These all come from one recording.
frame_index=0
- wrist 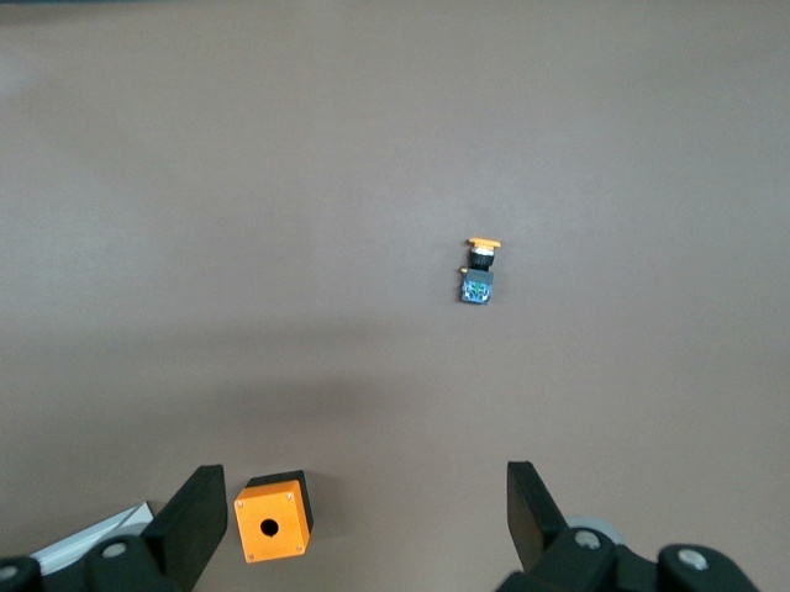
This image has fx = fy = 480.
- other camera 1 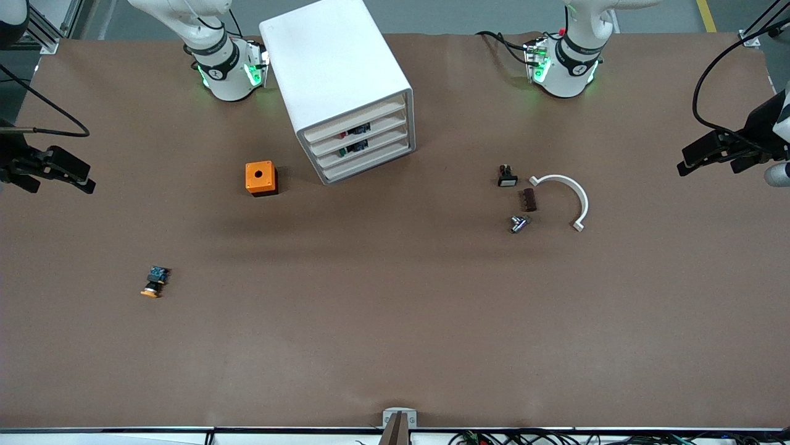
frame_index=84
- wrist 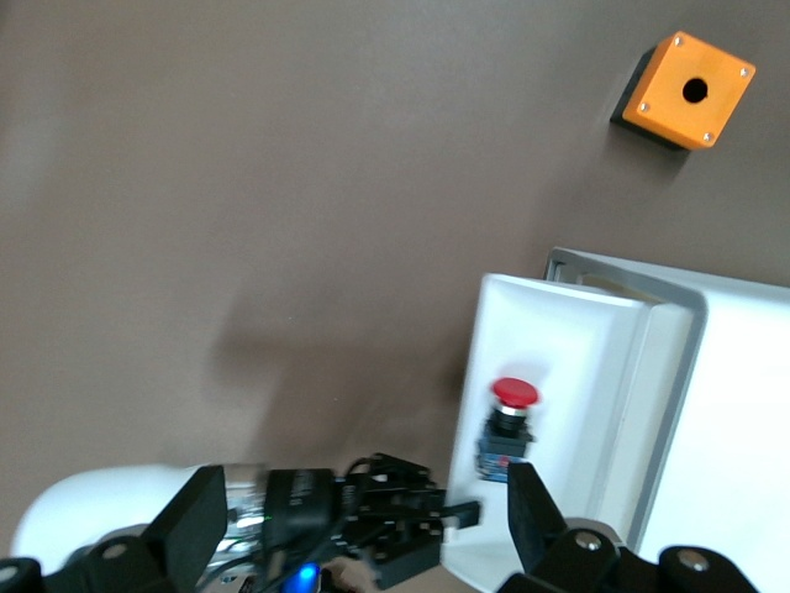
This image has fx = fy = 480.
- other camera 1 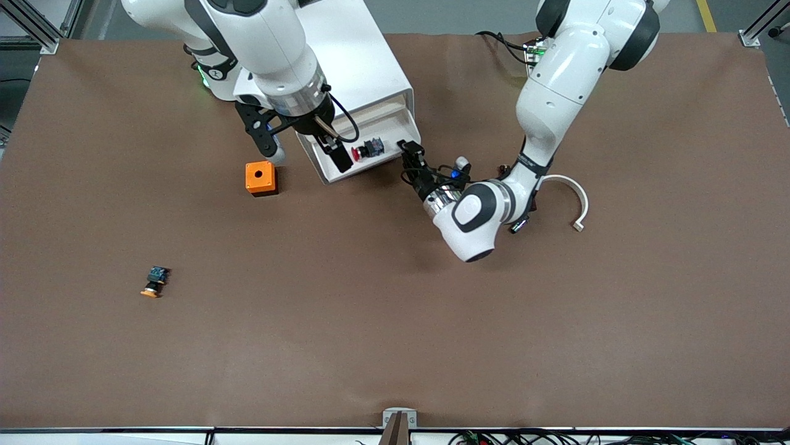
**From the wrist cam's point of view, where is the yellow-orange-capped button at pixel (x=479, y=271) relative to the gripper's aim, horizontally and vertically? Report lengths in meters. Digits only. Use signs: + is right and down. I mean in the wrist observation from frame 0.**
0.111, -0.043

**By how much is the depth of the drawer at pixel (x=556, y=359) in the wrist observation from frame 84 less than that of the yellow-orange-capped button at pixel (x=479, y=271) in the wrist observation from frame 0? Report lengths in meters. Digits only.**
0.197

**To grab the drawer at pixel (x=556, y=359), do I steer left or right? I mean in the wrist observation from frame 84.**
right

